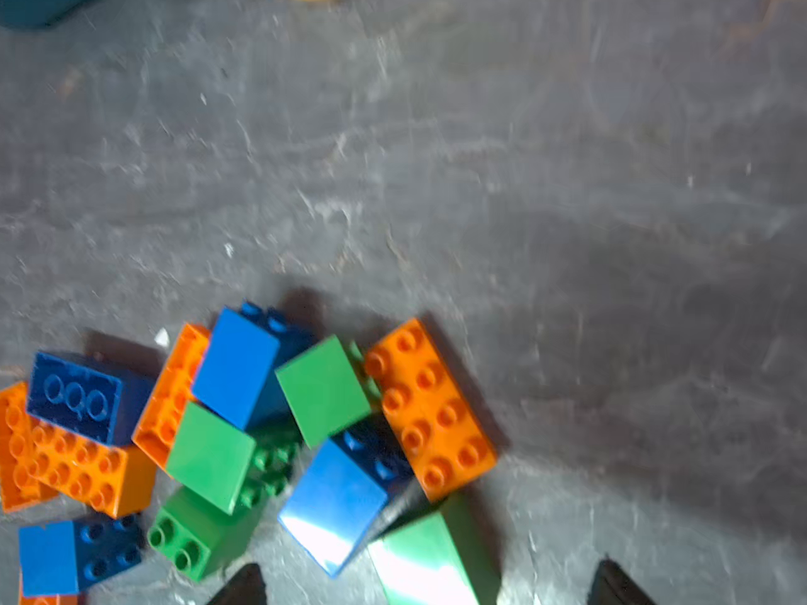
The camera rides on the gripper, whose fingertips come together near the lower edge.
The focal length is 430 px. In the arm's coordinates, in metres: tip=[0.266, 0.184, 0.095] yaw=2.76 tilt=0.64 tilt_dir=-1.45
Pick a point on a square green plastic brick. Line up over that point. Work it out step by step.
Square green plastic brick: pixel (434, 565)
Where the gripper would land: (485, 499)
Offset right in the picture ≈ -0.011 m
Offset up in the picture ≈ -0.014 m
Picture right, in the arm's axes = (cos(yaw), sin(yaw)) = (cos(2.76), sin(2.76)) = (-0.928, 0.372)
Picture up, in the arm's axes = (-sin(yaw), cos(yaw)) = (-0.372, -0.928)
Move = offset right × picture right + offset up × picture up = -0.011 × (-0.928, 0.372) + (-0.014) × (-0.372, -0.928) = (0.015, 0.009) m
Goal = tip + move = (0.266, 0.184) + (0.015, 0.009) = (0.281, 0.193) m
Length of the move = √(0.015² + 0.009²) = 0.017 m
Already lined up (within 0.02 m)? 0.017 < 0.02, so yes
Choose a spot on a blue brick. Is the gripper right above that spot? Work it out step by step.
Blue brick: pixel (90, 397)
Where the gripper would land: (485, 499)
Offset right in the picture ≈ -0.191 m
Offset up in the picture ≈ 0.040 m
Picture right, in the arm's axes = (cos(yaw), sin(yaw)) = (cos(2.76), sin(2.76)) = (-0.928, 0.372)
Picture up, in the arm's axes = (-sin(yaw), cos(yaw)) = (-0.372, -0.928)
Move = offset right × picture right + offset up × picture up = -0.191 × (-0.928, 0.372) + 0.040 × (-0.372, -0.928) = (0.162, -0.108) m
Goal = tip + move = (0.266, 0.184) + (0.162, -0.108) = (0.428, 0.076) m
Length of the move = √(0.162² + (-0.108)²) = 0.195 m
Lined up (within 0.02 m)? 0.195 ≥ 0.02, so no
